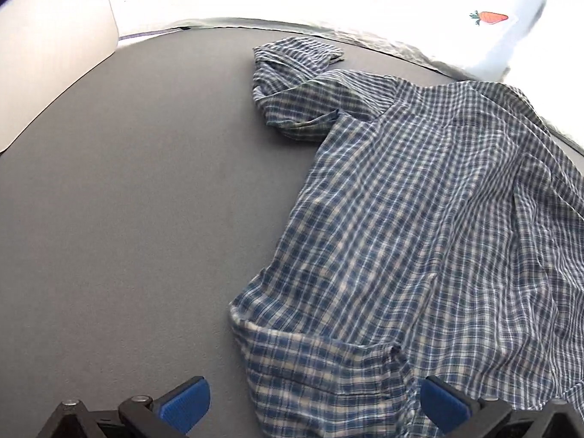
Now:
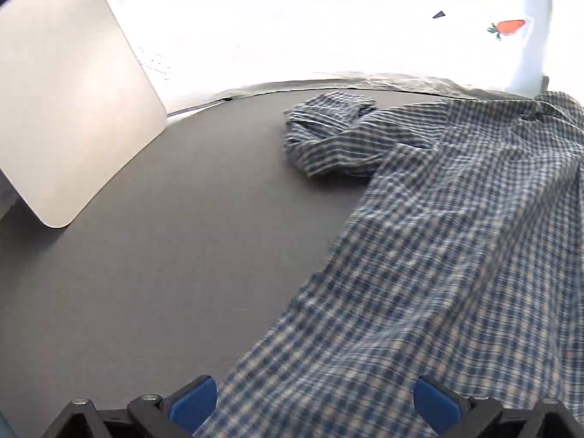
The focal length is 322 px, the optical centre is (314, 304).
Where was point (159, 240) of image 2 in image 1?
[110, 169]
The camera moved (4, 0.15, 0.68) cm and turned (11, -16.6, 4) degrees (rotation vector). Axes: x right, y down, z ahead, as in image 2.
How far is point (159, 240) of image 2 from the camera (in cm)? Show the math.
In image 1: (110, 169)
Lens distortion: too large to triangulate
Depth by eye ≈ 31.1 cm
